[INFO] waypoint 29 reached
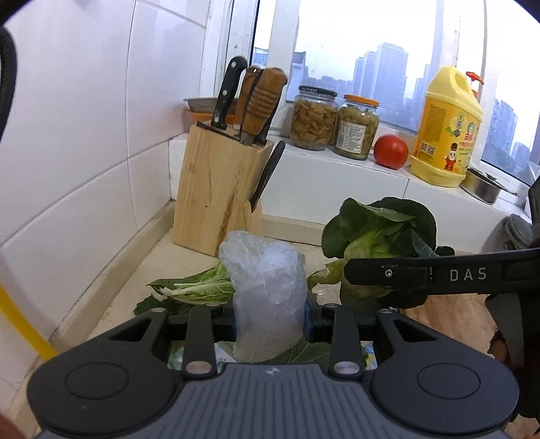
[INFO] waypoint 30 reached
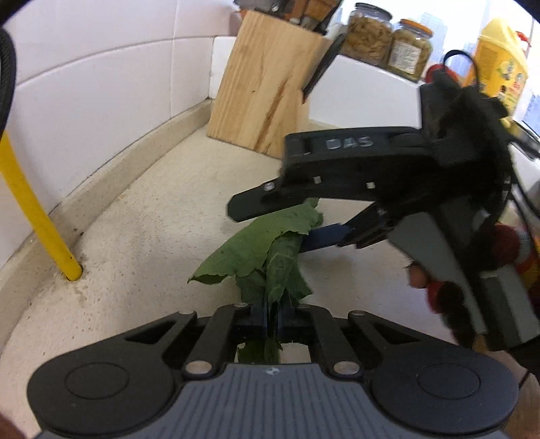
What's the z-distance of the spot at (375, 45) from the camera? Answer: 30.3 cm
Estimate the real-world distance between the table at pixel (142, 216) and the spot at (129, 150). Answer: 8.9 cm
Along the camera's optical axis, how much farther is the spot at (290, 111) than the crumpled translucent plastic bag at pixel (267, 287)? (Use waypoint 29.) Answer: 36.2 cm
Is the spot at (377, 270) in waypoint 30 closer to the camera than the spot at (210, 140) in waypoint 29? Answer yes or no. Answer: Yes
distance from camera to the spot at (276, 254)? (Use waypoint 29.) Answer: 12.5 cm
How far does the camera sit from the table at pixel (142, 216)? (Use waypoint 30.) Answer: 24.7 cm
